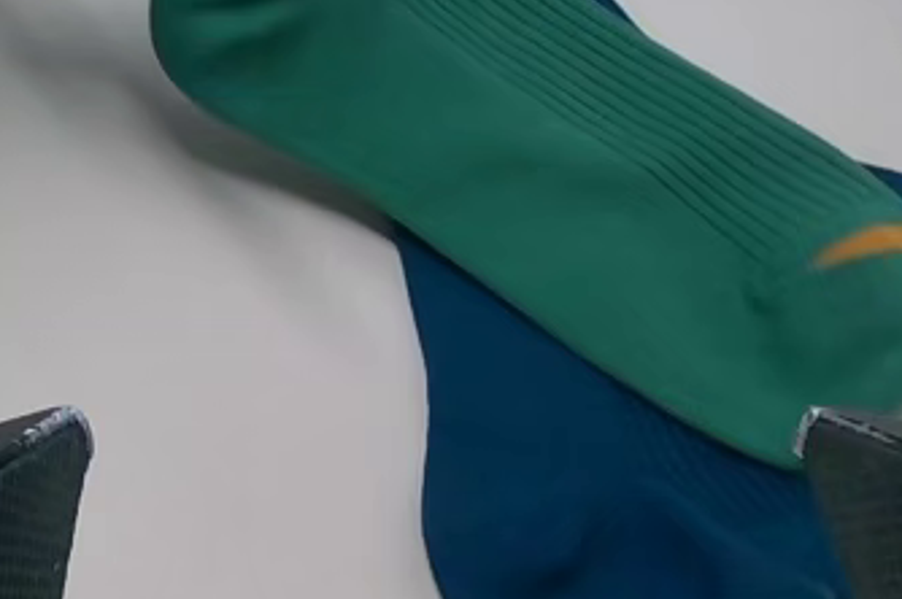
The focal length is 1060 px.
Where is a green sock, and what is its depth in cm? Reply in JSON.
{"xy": [649, 211], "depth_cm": 26.8}
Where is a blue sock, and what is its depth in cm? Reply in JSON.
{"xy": [608, 543], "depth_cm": 21.2}
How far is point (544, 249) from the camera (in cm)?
26.5
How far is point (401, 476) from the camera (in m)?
0.227
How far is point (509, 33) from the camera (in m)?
0.278
